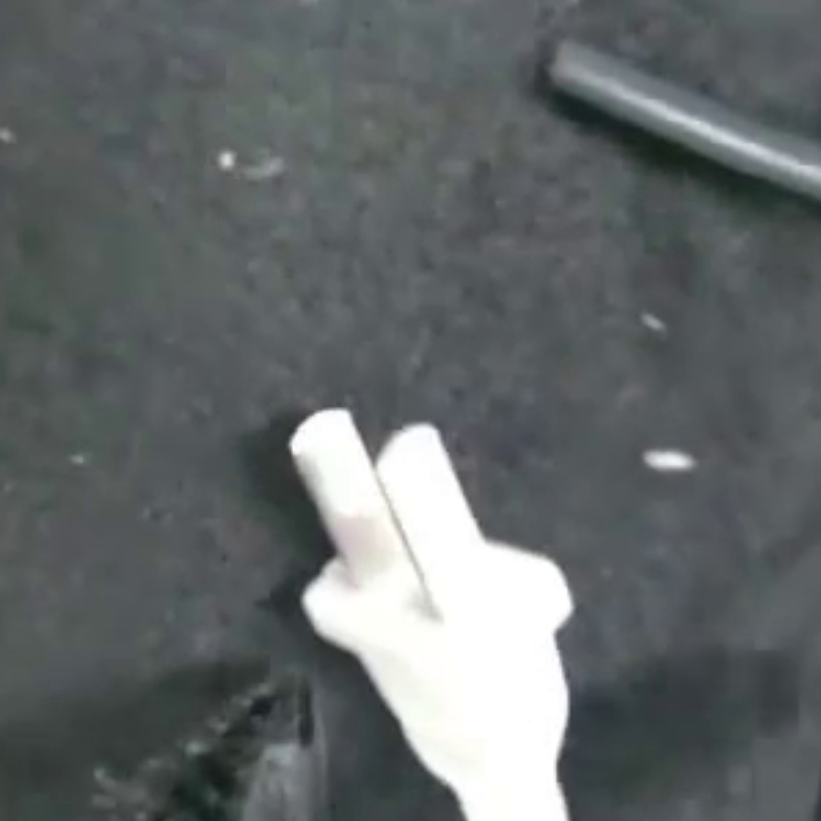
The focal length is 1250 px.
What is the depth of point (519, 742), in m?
0.114
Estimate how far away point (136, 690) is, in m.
0.123
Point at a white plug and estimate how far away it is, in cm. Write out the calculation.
Pixel: (450, 615)
Endpoints: (386, 702), (562, 579)
Size in pixels = √((562 − 386)² + (702 − 579)²) = 215 px
Real size ≈ 2.0 cm
Distance = focal length × real size / size in pixels = 1250 × 2.0 / 215 = 11.6 cm
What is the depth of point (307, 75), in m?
0.101
